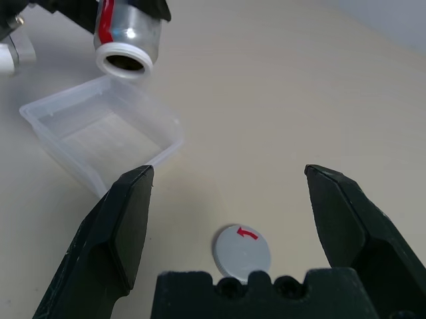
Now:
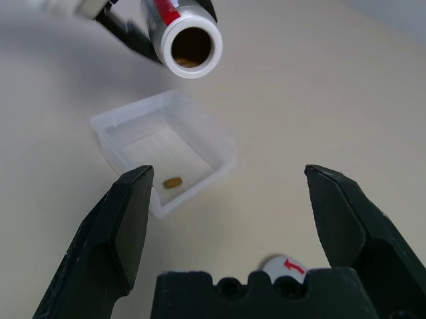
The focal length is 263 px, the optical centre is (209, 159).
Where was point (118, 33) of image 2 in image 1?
moved
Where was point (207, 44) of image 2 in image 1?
moved
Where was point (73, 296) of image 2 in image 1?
on the gripper
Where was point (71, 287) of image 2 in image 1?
on the gripper
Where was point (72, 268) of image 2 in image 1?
on the gripper
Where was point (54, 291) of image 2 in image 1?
on the gripper
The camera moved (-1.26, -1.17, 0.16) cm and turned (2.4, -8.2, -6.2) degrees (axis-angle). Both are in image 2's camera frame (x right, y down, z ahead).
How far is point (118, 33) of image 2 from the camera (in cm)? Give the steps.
In image 1: it moved, so can't triangulate
Estimated depth ≈ 22.2 cm
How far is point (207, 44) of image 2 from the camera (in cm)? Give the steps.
In image 1: it moved, so can't triangulate
Estimated depth ≈ 21.0 cm
